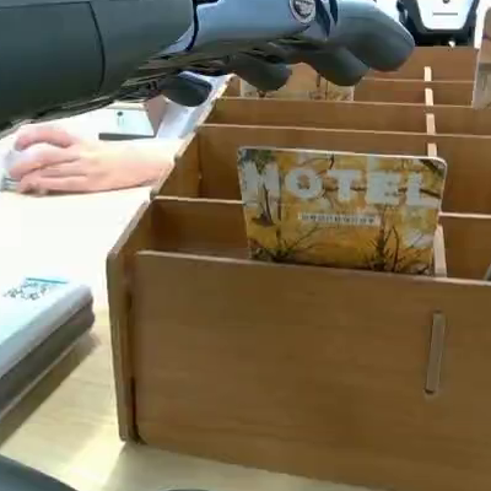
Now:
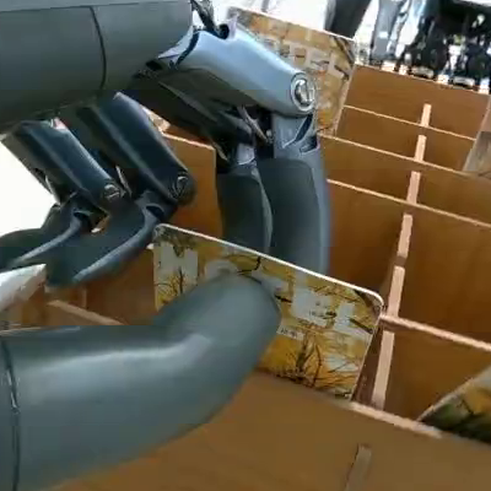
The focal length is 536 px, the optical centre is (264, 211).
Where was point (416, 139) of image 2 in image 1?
[424, 92]
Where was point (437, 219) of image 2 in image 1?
[457, 142]
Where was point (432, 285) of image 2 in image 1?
[468, 206]
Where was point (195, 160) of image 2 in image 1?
[232, 139]
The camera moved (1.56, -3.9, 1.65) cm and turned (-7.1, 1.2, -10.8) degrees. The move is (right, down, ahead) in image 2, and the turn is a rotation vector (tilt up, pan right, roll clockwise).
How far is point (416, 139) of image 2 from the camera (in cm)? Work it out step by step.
In image 1: (424, 92)
Lens distortion: small
Without the rotation = (424, 92) rotated by (7.1, -1.2, 10.8) degrees = (443, 54)
Parallax in y = 54 - 139 = -85 px
Pixels from centre = 54 - 211 = -157 px
Depth = (focal length · move down - pixels from centre · move ahead) / parallax = (536 · (-3.9) - (-157) · 1.65) / (-85) = (-2090.4 - (-259.05)) / (-85) = -1831.35 / (-85) = 21.5 cm
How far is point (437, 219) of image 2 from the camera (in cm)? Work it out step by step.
In image 1: (457, 142)
Lens distortion: small
Without the rotation = (457, 142) rotated by (7.1, -1.2, 10.8) degrees = (464, 111)
Parallax in y = 111 - 219 = -108 px
Pixels from centre = 111 - 211 = -100 px
Depth = (focal length · move down - pixels from centre · move ahead) / parallax = (536 · (-3.9) - (-100) · 1.65) / (-108) = (-2090.4 - (-165)) / (-108) = -1925.4 / (-108) = 17.8 cm
